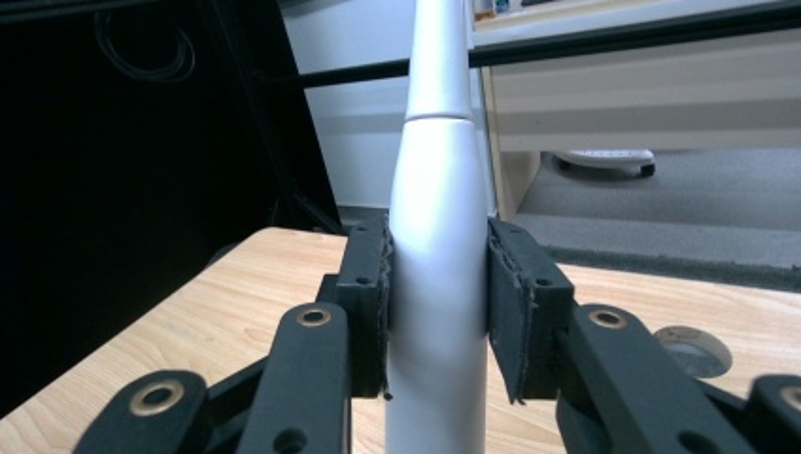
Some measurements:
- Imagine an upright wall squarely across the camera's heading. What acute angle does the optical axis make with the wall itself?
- Approximately 61 deg
